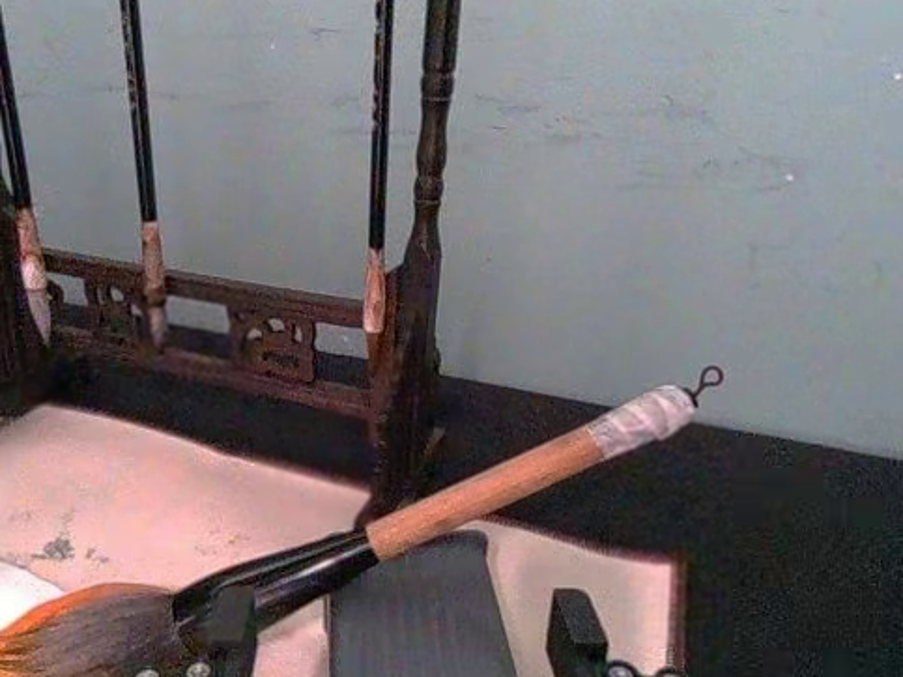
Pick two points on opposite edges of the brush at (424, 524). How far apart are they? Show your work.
Physical size ≈ 23.2 cm
Edges: (25, 675), (681, 428)
Apparent size = sqrt((681 - 25)^2 + (675 - 428)^2) = 701 px
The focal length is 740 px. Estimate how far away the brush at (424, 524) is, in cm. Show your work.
Distance from the camera = focal length * physical size / apparent size = 740 * 23.2 / 701 = 24.5 cm
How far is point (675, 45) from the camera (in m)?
0.391
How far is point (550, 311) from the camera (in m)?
0.480
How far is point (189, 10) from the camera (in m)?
0.489
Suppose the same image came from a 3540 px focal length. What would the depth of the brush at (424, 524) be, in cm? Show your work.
Distance from the camera = focal length * physical size / apparent size = 3540 * 23.2 / 701 = 117.2 cm
